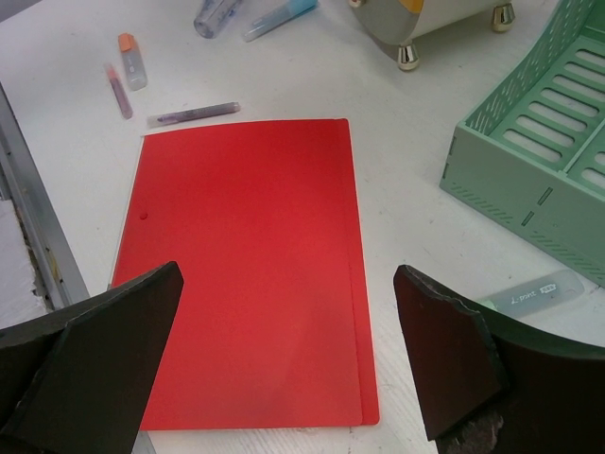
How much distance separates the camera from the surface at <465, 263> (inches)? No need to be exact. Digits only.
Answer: 13
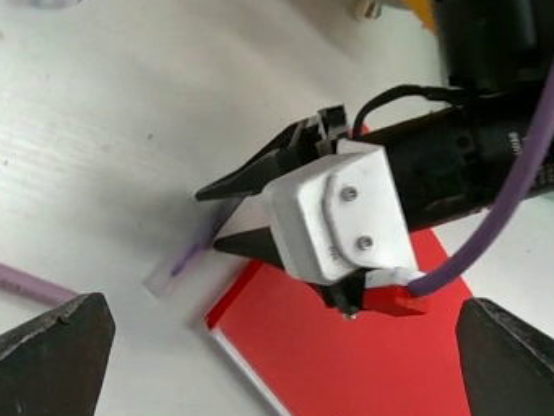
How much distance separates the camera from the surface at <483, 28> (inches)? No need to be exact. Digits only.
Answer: 11
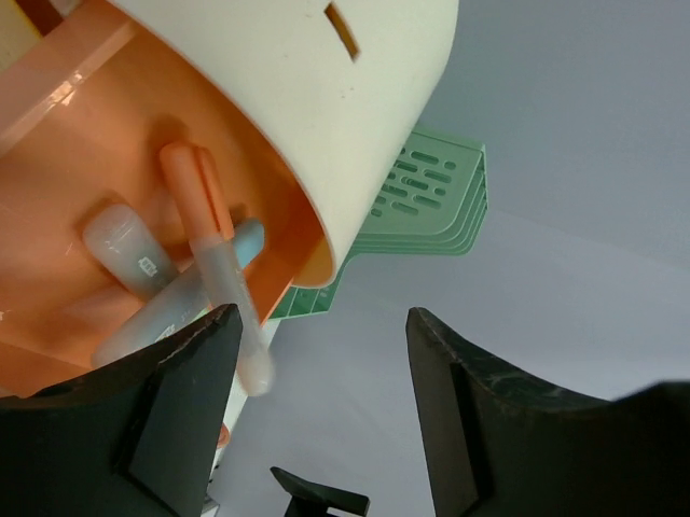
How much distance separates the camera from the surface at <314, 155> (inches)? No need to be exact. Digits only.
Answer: 6
